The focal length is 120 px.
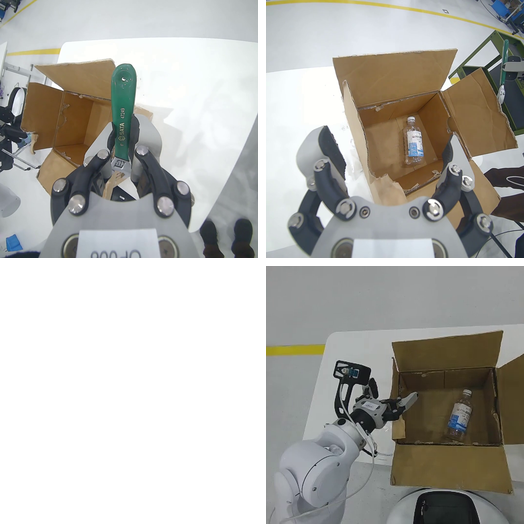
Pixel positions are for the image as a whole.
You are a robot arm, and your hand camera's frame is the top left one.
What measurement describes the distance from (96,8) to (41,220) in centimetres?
323.4

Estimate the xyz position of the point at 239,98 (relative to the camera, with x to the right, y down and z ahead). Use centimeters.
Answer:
(29.4, -8.1, 30.1)

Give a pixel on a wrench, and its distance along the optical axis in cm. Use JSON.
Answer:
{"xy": [124, 97], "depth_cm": 9.9}

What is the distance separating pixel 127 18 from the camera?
114.7 centimetres

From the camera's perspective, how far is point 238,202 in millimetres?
756

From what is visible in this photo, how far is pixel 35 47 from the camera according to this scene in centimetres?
214.6

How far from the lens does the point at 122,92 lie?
0.097 m

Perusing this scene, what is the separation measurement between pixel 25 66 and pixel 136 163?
3.566m

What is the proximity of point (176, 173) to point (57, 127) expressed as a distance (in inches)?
17.91

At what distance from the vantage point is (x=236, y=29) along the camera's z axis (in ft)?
2.433

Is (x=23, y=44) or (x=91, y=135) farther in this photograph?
(x=23, y=44)

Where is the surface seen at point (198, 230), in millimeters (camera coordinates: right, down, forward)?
(517, 762, 853)

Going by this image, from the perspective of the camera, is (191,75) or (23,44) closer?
(191,75)

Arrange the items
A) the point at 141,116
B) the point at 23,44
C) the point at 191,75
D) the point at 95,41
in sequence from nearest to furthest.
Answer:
the point at 141,116 → the point at 191,75 → the point at 95,41 → the point at 23,44

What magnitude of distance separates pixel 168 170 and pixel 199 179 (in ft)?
0.298

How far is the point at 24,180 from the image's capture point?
209.5 cm

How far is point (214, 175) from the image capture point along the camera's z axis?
33.0 centimetres

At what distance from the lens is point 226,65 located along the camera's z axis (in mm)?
311
